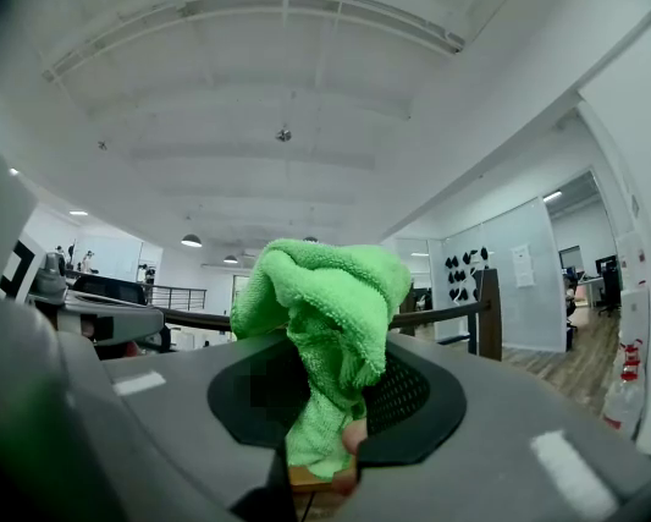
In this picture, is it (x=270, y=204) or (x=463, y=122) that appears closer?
(x=463, y=122)

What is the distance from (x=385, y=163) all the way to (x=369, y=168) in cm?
51.6

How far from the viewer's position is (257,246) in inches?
259.83

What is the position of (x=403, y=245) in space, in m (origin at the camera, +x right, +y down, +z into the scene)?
(1.857, -0.355, 4.124)

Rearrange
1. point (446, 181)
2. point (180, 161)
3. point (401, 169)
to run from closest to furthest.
1. point (446, 181)
2. point (401, 169)
3. point (180, 161)

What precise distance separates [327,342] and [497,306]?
178.6 centimetres

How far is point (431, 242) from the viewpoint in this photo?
4.077 meters

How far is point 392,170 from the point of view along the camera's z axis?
103.08 inches

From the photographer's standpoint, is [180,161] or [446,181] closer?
[446,181]

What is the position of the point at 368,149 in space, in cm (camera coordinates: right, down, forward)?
(75.6, -201.3, 290.7)

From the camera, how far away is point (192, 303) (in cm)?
601.1

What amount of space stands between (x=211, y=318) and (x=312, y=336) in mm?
1042

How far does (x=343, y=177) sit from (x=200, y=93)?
2967mm

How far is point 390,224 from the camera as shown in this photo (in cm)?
280.6

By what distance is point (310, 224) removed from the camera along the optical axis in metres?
5.577

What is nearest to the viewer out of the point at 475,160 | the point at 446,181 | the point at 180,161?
the point at 475,160

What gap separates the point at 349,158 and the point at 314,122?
1.009 m

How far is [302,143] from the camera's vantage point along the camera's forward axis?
2.794 metres

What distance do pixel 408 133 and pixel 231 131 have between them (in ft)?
9.159

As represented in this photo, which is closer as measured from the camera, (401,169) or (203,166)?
(401,169)

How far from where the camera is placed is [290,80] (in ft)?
5.460

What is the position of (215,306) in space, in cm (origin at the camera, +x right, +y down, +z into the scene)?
(-415.7, 177.4, 653.4)

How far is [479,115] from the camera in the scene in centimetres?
96.1
